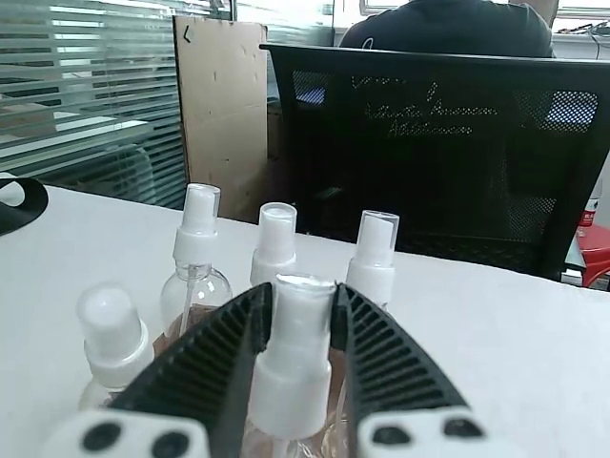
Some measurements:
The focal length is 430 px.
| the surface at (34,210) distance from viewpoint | 22.2 in |
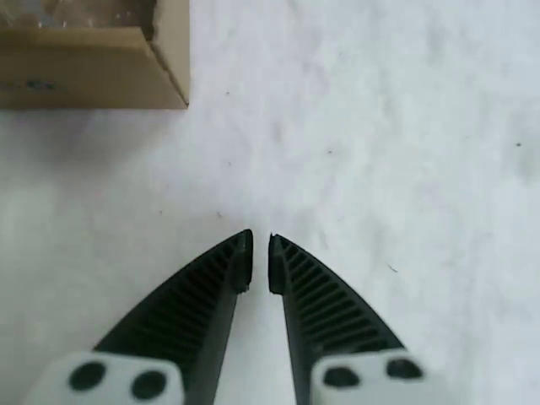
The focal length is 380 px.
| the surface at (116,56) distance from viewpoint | 3.9 in |
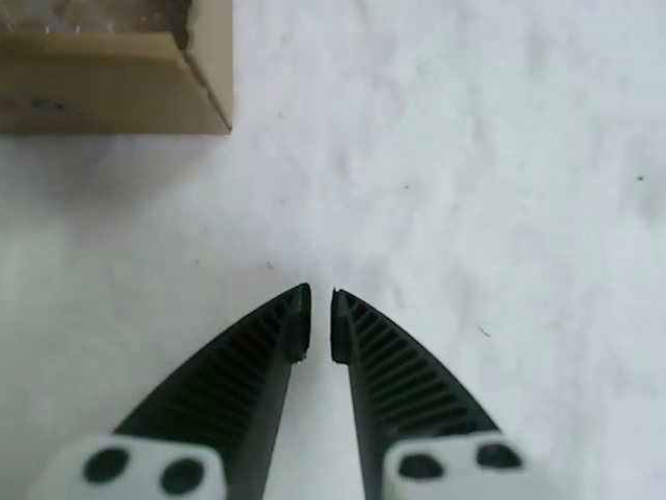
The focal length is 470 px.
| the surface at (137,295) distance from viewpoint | 5.6 in |
